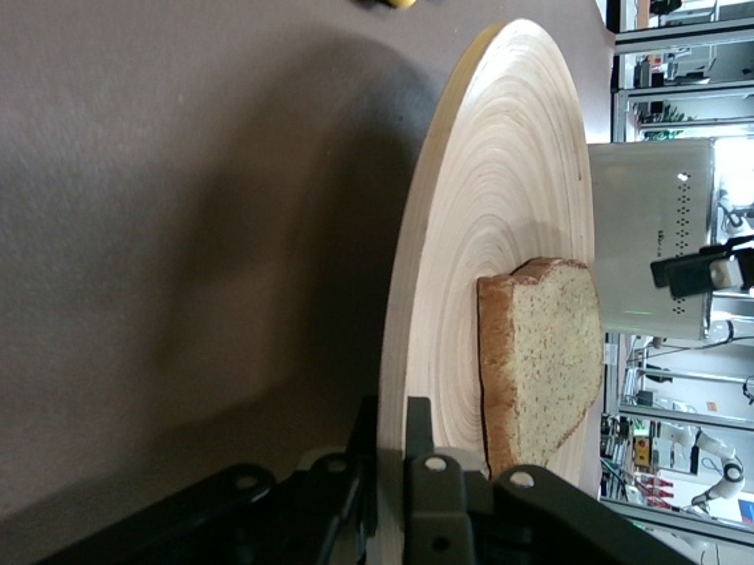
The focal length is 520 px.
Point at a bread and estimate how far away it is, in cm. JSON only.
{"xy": [540, 342], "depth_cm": 27.1}
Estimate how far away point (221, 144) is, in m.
0.147
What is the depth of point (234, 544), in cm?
10.6
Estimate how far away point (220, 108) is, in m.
0.146
